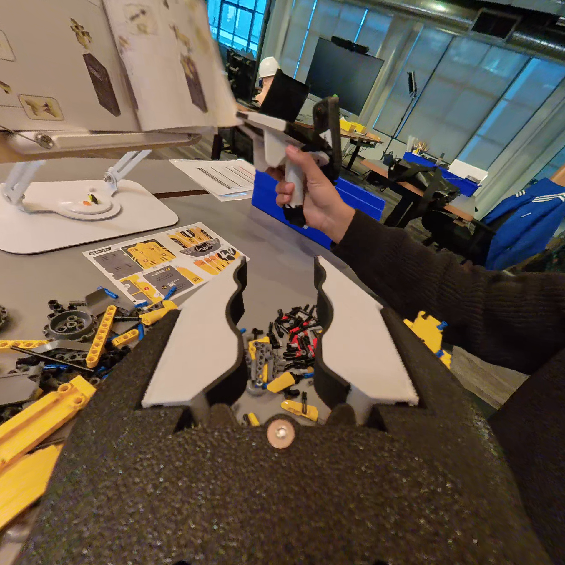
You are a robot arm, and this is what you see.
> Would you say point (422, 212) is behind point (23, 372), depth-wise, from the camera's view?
Yep.
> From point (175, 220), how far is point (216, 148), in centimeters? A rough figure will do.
They're about 232 centimetres apart.
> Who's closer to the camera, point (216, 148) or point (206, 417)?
Point (206, 417), I think.
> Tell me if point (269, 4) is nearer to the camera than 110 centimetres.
Nope.
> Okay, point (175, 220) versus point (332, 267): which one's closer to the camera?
Looks like point (332, 267).
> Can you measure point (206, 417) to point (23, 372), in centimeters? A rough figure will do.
The distance is about 23 centimetres.
